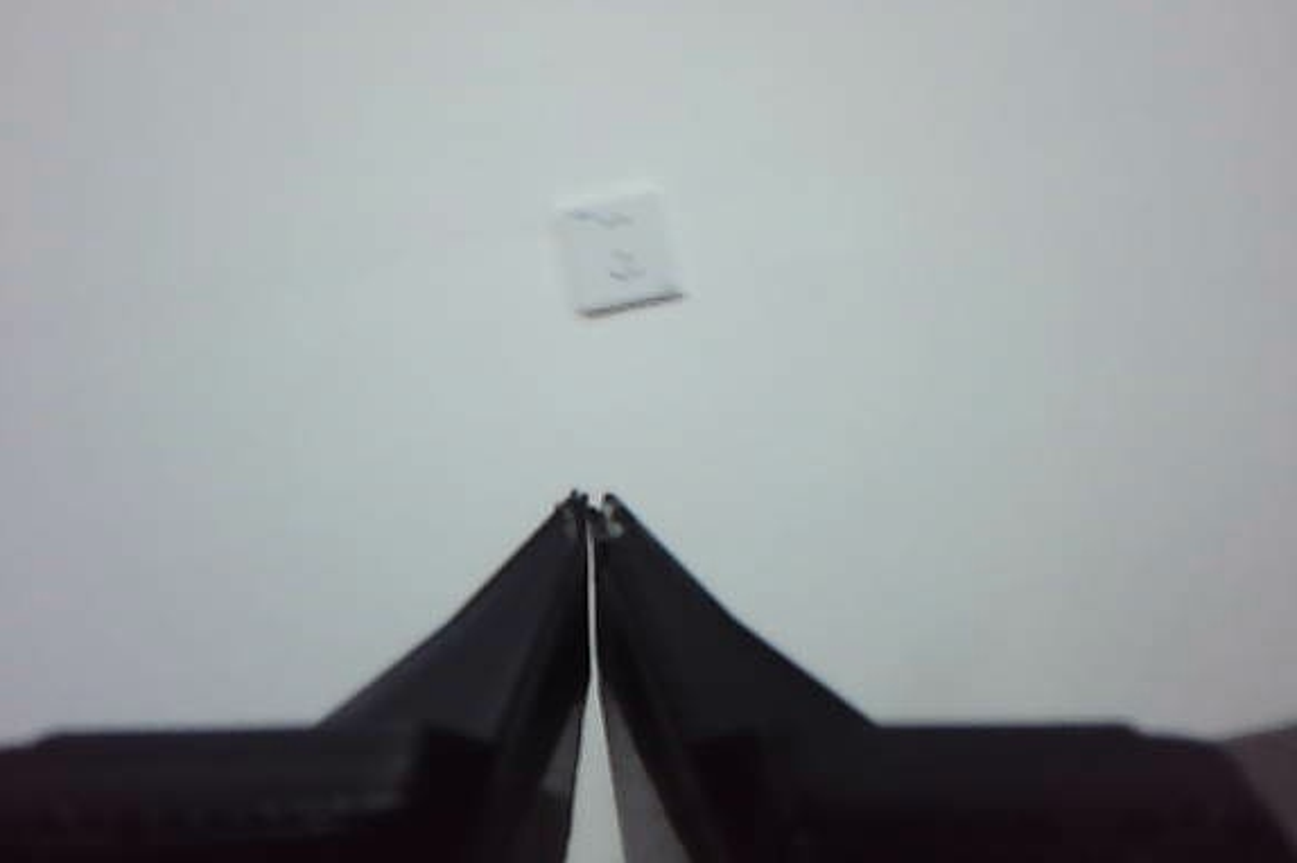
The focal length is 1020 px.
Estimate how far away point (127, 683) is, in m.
0.781
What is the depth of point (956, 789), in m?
0.054
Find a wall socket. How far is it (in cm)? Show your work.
Position in the image: (620, 251)
Edge pixels: (603, 193), (629, 309)
Span in pixels = √((629 − 603)² + (309 − 193)²) = 119 px
Real span ≈ 9.5 cm
Distance = focal length × real span / span in pixels = 1020 × 9.5 / 119 = 81.4 cm
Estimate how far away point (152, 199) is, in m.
0.792
